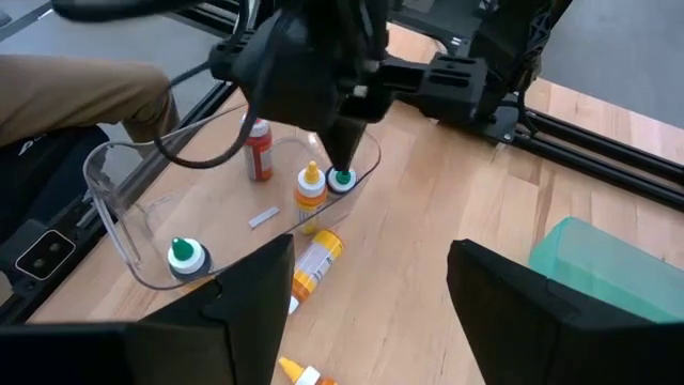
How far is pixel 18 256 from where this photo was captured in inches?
12.45

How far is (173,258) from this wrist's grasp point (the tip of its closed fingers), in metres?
0.24

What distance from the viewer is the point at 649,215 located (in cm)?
49.6

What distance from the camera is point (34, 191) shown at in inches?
28.78

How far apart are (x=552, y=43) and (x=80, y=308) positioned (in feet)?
9.10

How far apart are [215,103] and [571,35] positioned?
270.6 centimetres

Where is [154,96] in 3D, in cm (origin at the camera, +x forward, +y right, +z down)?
(91.8, -49.3, -24.9)

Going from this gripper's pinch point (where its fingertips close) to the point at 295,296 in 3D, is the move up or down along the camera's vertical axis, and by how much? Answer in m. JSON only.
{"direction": "down", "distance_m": 0.090}

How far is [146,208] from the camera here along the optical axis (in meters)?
0.41

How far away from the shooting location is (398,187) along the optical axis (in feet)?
1.55

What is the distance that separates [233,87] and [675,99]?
272.6cm

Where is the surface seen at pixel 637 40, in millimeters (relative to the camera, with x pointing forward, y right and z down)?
(2396, 2074, -1044)

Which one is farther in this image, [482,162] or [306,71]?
[482,162]

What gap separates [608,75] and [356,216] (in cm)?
250.0

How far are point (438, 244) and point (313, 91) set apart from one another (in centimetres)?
32.8

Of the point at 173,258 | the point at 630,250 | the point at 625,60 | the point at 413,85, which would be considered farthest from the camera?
the point at 625,60

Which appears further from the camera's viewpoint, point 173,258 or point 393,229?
point 393,229

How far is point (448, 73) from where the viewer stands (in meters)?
0.20

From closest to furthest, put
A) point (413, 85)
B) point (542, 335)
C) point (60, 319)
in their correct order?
point (542, 335) → point (413, 85) → point (60, 319)

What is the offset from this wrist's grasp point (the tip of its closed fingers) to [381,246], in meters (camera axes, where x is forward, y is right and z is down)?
(0.315, 0.040, 0.050)

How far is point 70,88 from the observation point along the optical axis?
0.78 meters

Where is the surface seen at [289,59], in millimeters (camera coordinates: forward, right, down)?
(158, -23, -60)

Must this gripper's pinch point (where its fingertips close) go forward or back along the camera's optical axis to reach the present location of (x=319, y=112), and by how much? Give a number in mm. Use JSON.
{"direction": "forward", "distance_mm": 58}

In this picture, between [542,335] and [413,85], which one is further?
[413,85]

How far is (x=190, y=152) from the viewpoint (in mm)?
464

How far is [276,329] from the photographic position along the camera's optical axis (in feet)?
0.28

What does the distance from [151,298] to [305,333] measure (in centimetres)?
16.6
